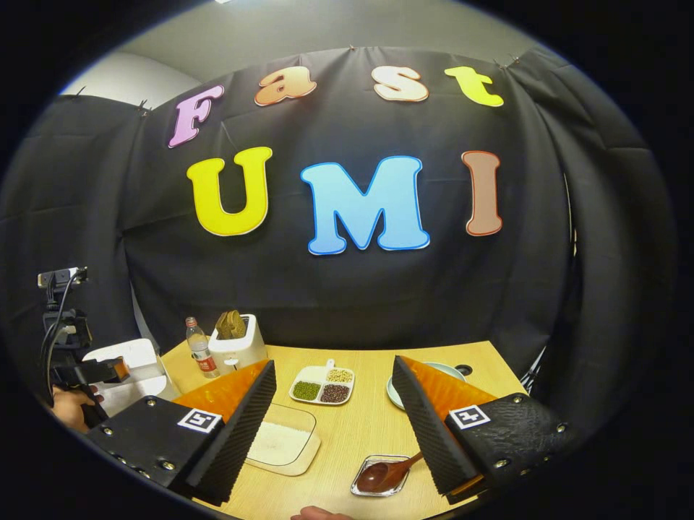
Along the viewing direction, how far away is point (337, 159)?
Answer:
616mm
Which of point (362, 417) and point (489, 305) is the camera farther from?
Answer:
point (489, 305)
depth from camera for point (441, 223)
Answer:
624mm
